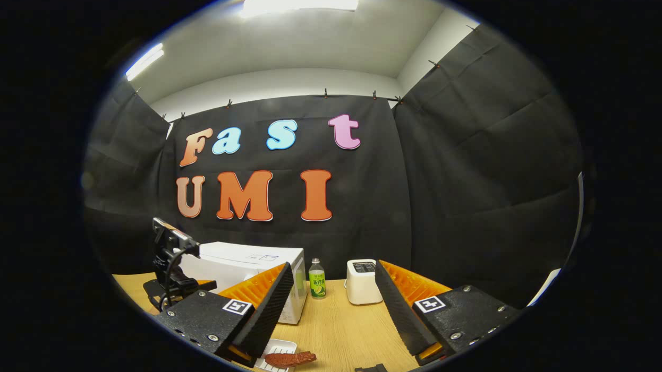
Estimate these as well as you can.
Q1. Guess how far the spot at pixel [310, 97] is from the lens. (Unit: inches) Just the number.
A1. 42.2

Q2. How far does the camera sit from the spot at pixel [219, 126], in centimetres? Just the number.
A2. 94.8

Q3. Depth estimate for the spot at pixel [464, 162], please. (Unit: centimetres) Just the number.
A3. 57.1

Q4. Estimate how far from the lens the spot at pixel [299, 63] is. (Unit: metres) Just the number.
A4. 1.710

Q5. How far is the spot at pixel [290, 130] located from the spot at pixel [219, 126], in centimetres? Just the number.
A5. 57.2

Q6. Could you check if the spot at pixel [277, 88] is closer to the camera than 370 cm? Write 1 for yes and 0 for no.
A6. 1

